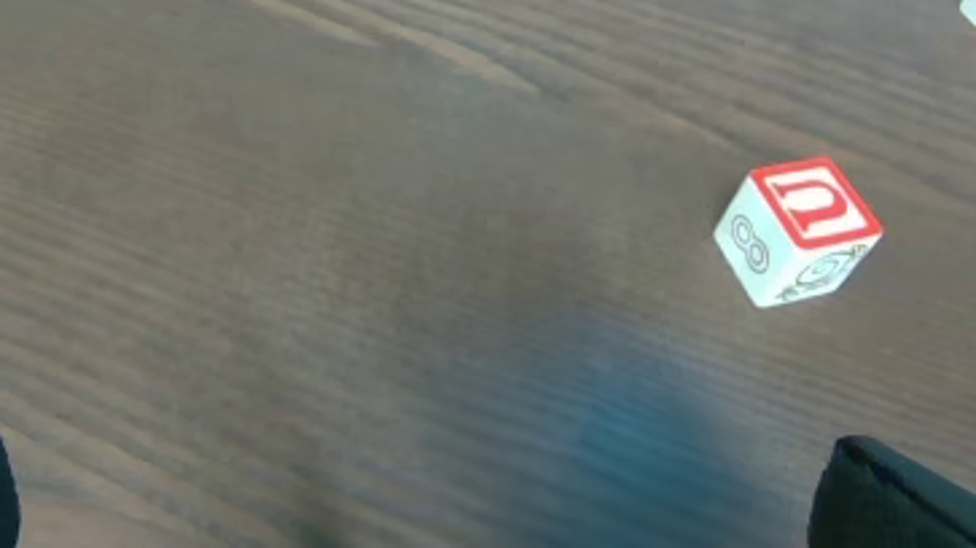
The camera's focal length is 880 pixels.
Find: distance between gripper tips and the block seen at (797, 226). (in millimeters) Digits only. 191
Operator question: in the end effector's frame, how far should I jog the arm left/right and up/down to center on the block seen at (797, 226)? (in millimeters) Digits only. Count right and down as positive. [112, 51]
